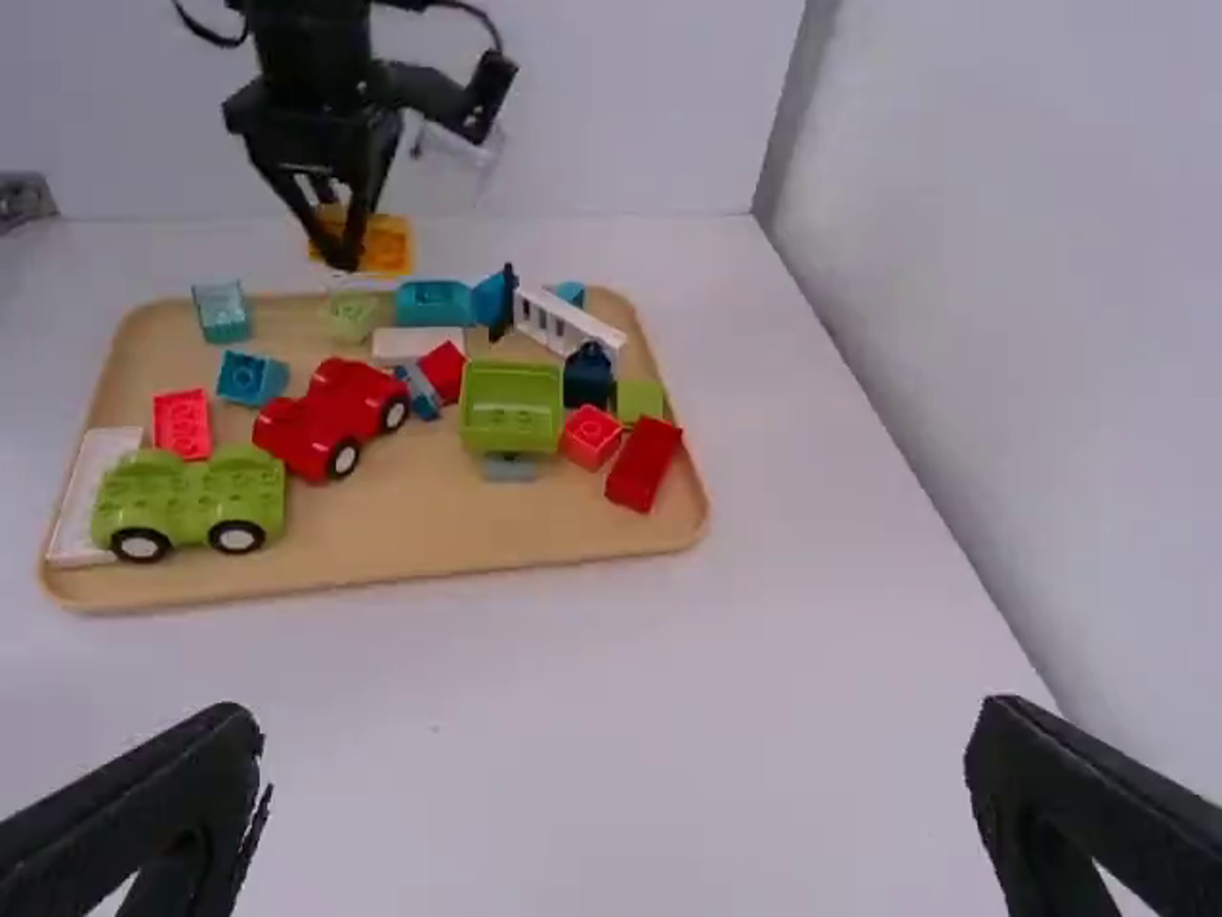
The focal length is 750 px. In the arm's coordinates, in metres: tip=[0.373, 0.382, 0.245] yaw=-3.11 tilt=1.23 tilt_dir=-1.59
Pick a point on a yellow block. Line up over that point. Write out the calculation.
Yellow block: at (388, 234)
Where the gripper would land: below the image
Error right in the image ≈ -0.117 m
Error up in the image ≈ 0.375 m
Image right, in the arm's axes = (cos(yaw), sin(yaw)) = (cos(-3.11), sin(-3.11)) = (-1.000, -0.032)
Image up, in the arm's axes = (-sin(yaw), cos(yaw)) = (0.032, -1.000)
Move = error right × image right + error up × image up = -0.117 × (-1.000, -0.032) + 0.375 × (0.032, -1.000) = (0.129, -0.371) m
Target = tip + move = (0.373, 0.382) + (0.129, -0.371) = (0.502, 0.011) m
Distance to move = √(0.129² + (-0.371)²) = 0.393 m
Lined up to begin with (within 0.02 m)? 0.393 ≥ 0.02, so no
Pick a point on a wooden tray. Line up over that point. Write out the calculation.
Wooden tray: at (417, 514)
Where the gripper would land: below the image
Error right in the image ≈ -0.087 m
Error up in the image ≈ 0.260 m
Image right, in the arm's axes = (cos(yaw), sin(yaw)) = (cos(-3.11), sin(-3.11)) = (-1.000, -0.032)
Image up, in the arm's axes = (-sin(yaw), cos(yaw)) = (0.032, -1.000)
Move = error right × image right + error up × image up = -0.087 × (-1.000, -0.032) + 0.260 × (0.032, -1.000) = (0.095, -0.257) m
Target = tip + move = (0.373, 0.382) + (0.095, -0.257) = (0.468, 0.125) m
Distance to move = √(0.095² + (-0.257)²) = 0.274 m
Lined up to begin with (within 0.02 m)? 0.274 ≥ 0.02, so no
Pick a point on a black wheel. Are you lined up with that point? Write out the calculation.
Black wheel: at (138, 545)
Where the gripper would land: below the image
Error right in the image ≈ -0.226 m
Error up in the image ≈ 0.210 m
Image right, in the arm's axes = (cos(yaw), sin(yaw)) = (cos(-3.11), sin(-3.11)) = (-1.000, -0.032)
Image up, in the arm's axes = (-sin(yaw), cos(yaw)) = (0.032, -1.000)
Move = error right × image right + error up × image up = -0.226 × (-1.000, -0.032) + 0.210 × (0.032, -1.000) = (0.233, -0.203) m
Target = tip + move = (0.373, 0.382) + (0.233, -0.203) = (0.606, 0.179) m
Distance to move = √(0.233² + (-0.203)²) = 0.309 m
Lined up (within 0.02 m)? 0.309 ≥ 0.02, so no
